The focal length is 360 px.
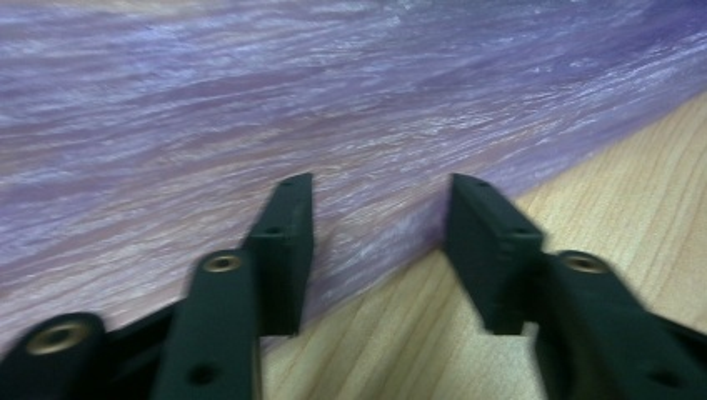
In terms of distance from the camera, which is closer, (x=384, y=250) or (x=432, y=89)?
(x=384, y=250)

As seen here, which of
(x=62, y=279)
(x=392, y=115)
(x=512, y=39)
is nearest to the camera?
(x=62, y=279)

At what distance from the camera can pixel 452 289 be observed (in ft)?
0.34

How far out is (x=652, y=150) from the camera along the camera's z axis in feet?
0.42

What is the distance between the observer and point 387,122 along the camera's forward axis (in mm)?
116

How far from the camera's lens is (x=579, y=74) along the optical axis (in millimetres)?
132

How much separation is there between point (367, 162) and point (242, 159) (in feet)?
0.12

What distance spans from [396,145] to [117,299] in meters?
0.09

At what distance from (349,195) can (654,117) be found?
0.370 feet

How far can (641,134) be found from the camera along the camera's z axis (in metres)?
0.12

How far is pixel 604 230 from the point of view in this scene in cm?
11.3

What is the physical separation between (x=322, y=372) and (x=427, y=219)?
49 millimetres

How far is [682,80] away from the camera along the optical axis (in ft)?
0.44

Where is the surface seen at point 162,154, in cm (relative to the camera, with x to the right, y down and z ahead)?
(-5.8, -1.4, 11.0)

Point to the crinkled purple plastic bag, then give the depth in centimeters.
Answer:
(250, 107), 12.2 centimeters

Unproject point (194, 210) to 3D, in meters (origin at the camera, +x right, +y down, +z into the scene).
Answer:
(-0.044, 0.003, 0.100)

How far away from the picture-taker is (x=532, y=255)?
2.71 inches

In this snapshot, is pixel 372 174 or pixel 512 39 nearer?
pixel 372 174
